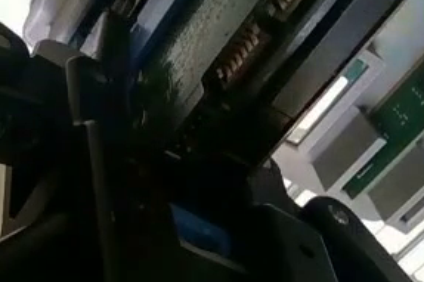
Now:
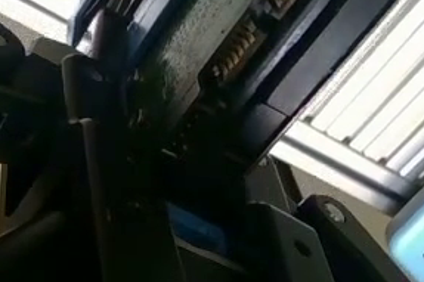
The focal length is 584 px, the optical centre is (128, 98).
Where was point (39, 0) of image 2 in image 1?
hidden
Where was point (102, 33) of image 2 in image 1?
moved
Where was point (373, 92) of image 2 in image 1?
out of view
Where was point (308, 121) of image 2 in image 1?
hidden
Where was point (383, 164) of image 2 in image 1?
out of view
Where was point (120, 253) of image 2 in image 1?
on the gripper
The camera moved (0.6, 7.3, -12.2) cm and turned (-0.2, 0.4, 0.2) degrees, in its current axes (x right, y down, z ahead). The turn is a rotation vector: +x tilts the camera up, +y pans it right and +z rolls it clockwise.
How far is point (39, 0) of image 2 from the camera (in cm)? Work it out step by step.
Match in image 1: hidden, so can't triangulate
Estimated depth ≈ 39.3 cm
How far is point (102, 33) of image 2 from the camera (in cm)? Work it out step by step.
Match in image 1: it moved, so can't triangulate
Estimated depth ≈ 14.3 cm
